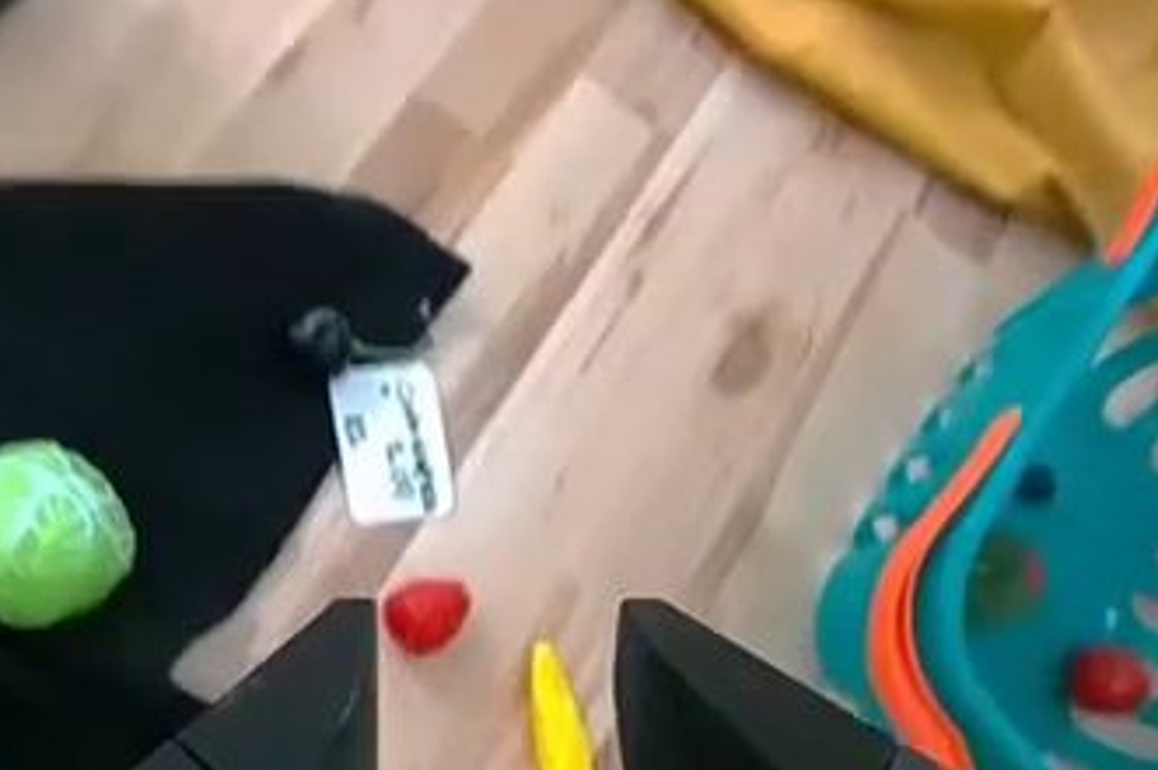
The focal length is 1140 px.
(1) Is the measured width of the white tag below 8 cm? Return JSON.
Solution: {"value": true}
(2) Is the lime-green ball sitting left or right of the white tag in the photo? Return JSON.
Solution: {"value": "left"}
